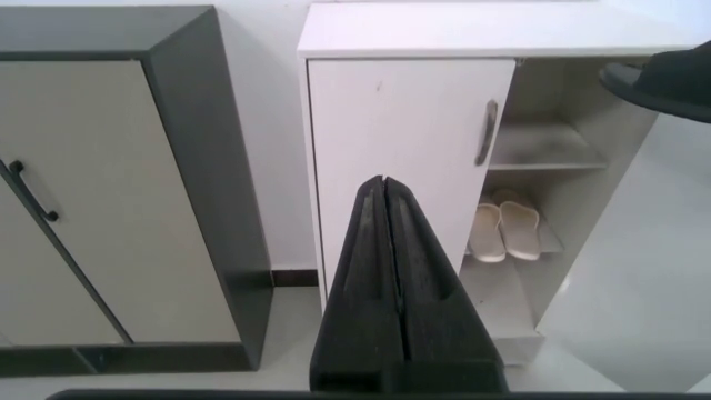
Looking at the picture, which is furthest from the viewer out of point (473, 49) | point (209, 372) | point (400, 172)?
point (209, 372)

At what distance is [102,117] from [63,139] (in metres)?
0.074

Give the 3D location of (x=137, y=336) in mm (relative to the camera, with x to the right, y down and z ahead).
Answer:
(-467, 285, 807)

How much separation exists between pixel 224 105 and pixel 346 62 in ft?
1.142

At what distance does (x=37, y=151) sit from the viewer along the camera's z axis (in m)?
0.505

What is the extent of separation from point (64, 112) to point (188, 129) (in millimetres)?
142

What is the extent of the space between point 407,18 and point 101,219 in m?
0.562

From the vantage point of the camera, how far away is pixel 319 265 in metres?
0.639

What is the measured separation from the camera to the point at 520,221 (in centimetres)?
78.8

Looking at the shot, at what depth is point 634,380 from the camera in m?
0.706

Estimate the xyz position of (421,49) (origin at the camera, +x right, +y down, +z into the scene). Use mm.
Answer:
(79, -175, 415)

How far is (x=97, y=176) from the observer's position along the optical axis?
527 mm

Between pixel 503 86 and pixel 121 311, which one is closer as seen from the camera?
pixel 503 86

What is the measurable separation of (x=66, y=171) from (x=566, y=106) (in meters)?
0.869

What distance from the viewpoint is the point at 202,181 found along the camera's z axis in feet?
1.917

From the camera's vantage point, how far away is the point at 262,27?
661 millimetres

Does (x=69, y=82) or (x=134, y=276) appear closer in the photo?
(x=69, y=82)

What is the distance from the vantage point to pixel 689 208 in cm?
51.8

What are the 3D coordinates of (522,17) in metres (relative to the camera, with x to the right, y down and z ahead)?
(0.258, -0.283, 0.553)

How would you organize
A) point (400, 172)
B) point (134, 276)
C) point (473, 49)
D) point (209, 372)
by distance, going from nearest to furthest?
point (473, 49) → point (400, 172) → point (134, 276) → point (209, 372)

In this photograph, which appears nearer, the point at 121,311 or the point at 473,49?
the point at 473,49

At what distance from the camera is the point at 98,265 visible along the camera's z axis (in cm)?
65.3

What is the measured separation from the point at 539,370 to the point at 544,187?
0.468 metres
